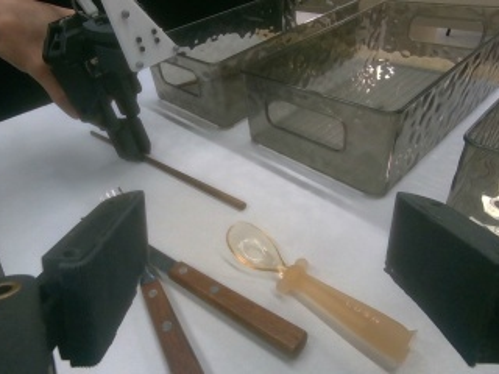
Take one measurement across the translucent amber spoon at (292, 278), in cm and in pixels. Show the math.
Physical size ≈ 13.7 cm
Endpoints: (227, 235), (406, 355)
Size in pixels = √((406 − 227)² + (355 − 235)²) = 216 px
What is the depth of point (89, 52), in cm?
27.1
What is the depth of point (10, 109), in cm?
110.6
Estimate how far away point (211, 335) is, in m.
0.200
